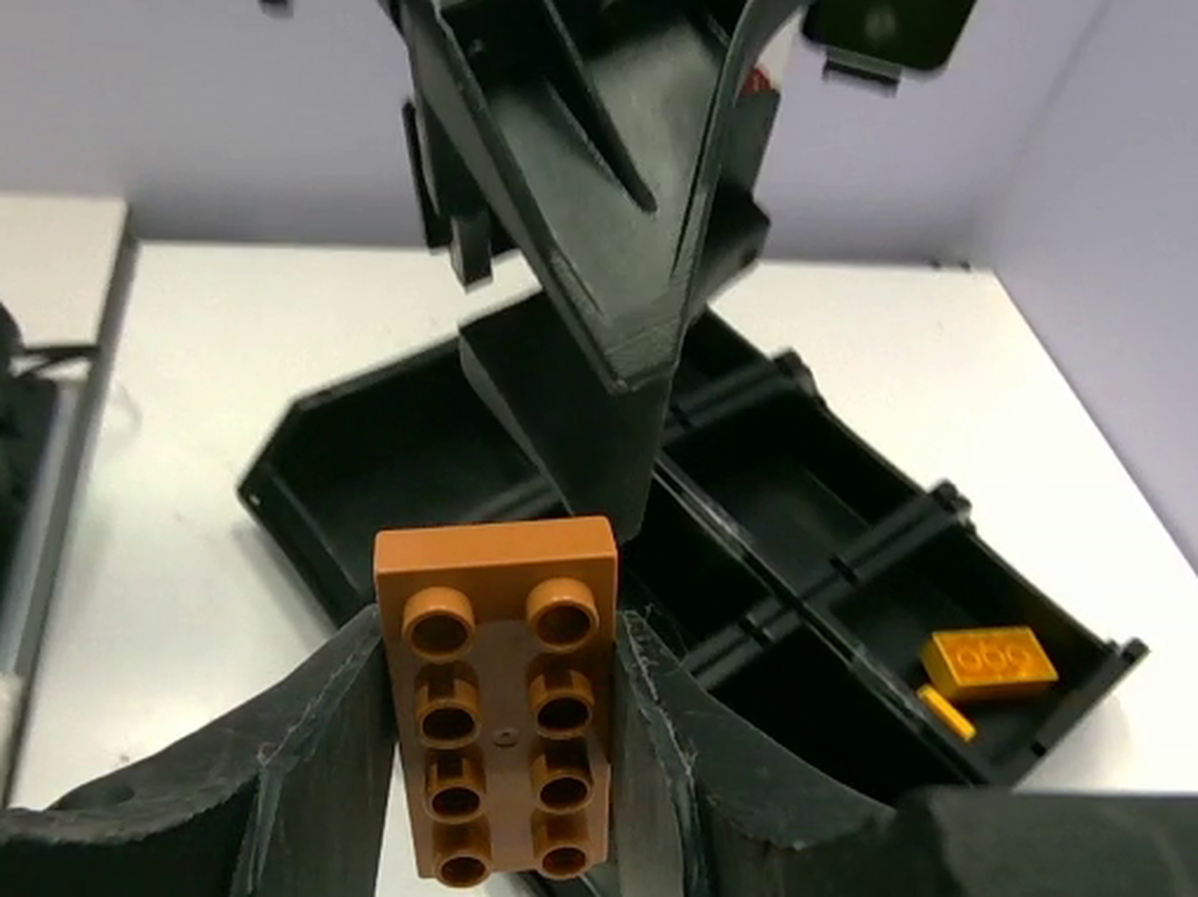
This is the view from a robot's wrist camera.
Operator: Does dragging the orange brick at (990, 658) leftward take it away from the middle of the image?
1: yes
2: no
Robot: 2: no
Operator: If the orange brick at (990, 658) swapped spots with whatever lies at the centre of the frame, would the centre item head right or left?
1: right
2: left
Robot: 1: right
